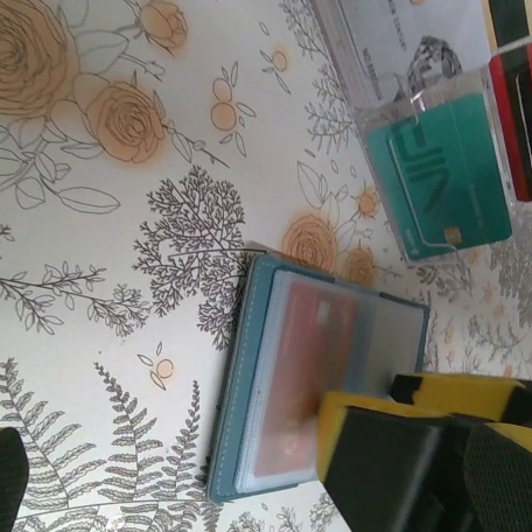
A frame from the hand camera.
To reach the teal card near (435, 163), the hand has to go right.
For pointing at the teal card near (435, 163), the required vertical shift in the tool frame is up.
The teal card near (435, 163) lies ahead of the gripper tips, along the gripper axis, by 169 millimeters.
